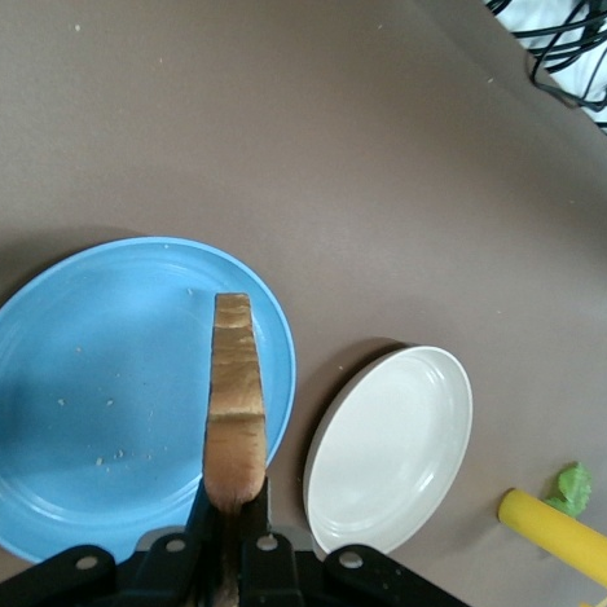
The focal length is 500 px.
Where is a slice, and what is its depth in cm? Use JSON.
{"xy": [236, 401], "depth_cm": 14.1}
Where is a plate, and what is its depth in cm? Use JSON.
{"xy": [79, 416], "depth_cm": 27.4}
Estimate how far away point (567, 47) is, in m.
0.446
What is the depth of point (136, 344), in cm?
28.4
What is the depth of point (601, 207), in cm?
57.8
